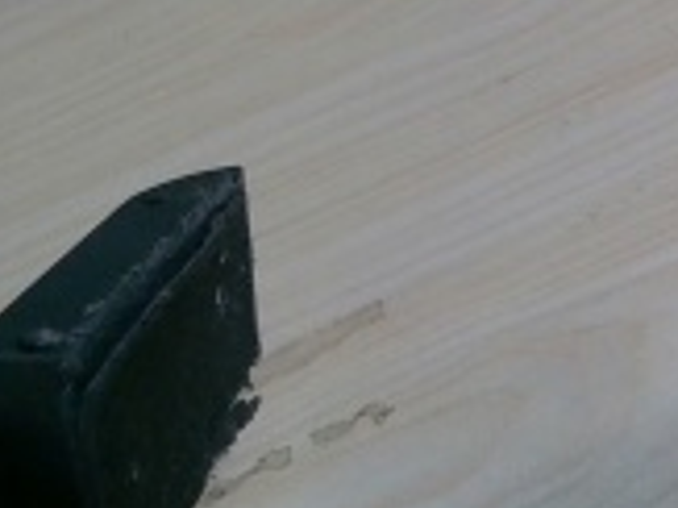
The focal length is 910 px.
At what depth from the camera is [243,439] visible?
0.717ft

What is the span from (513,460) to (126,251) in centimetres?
12.7

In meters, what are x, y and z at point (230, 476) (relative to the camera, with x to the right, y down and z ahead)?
(-0.022, 0.049, 0.214)

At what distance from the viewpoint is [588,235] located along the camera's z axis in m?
0.214

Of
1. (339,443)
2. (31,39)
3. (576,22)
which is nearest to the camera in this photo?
(339,443)

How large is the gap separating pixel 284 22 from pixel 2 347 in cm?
25.7

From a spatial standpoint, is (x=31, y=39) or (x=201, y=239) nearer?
(x=201, y=239)

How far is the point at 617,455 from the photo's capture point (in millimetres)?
180

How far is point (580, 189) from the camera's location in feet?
0.730

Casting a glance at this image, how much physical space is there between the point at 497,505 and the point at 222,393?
10.7cm

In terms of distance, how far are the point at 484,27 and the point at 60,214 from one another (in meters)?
0.141

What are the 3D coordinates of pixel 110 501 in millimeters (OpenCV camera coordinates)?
(-17, 18, 75)

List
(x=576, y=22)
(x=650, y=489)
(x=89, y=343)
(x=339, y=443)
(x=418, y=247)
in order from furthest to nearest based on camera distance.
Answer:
(x=576, y=22), (x=418, y=247), (x=339, y=443), (x=650, y=489), (x=89, y=343)

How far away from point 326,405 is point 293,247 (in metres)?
0.050

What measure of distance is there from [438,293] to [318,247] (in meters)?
0.040

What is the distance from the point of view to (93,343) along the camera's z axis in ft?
0.237

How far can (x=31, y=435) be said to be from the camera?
7.2 cm

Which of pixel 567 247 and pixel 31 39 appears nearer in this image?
pixel 567 247

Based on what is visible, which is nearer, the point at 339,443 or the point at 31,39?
the point at 339,443

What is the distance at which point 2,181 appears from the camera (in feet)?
1.034

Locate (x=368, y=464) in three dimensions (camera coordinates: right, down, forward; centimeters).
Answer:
(0.7, 4.5, 20.2)

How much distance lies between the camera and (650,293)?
0.197 meters

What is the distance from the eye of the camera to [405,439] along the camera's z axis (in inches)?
7.94
